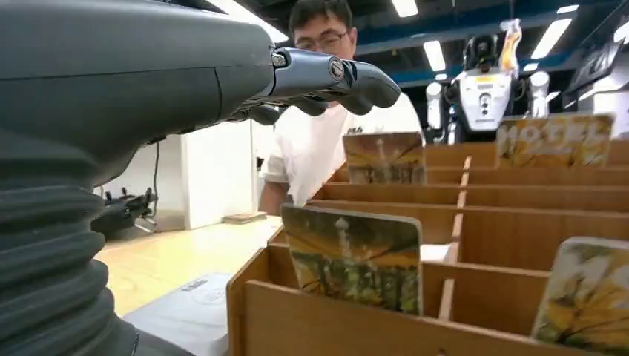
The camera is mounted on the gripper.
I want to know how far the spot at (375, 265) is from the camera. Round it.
5 in.
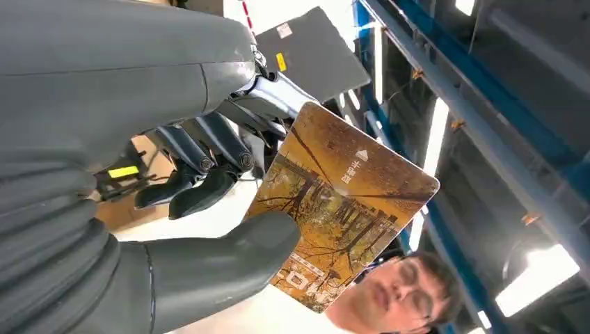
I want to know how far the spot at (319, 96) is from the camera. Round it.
21 in.
